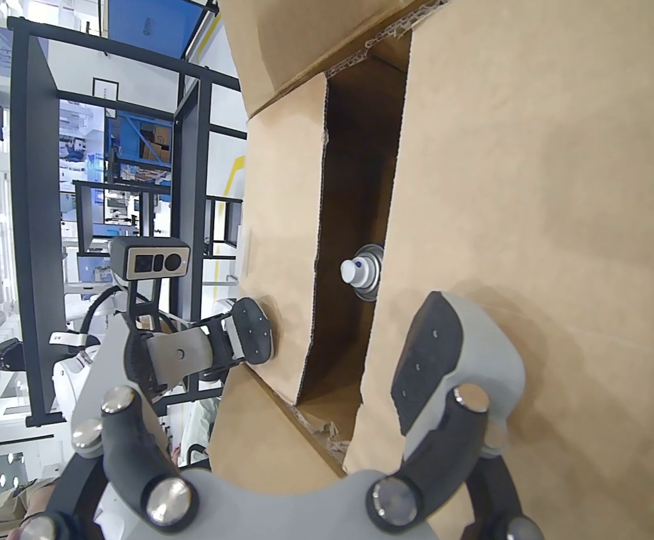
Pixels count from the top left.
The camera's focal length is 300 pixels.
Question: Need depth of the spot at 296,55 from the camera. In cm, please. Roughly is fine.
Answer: 19 centimetres

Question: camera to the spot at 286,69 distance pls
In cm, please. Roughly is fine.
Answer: 20 centimetres

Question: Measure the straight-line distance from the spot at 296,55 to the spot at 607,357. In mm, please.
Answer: 213 millimetres

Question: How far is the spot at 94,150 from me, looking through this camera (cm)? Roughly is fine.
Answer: 236 centimetres

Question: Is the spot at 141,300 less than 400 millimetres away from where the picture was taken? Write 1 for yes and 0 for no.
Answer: 1

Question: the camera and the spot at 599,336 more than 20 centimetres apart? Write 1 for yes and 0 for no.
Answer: 0

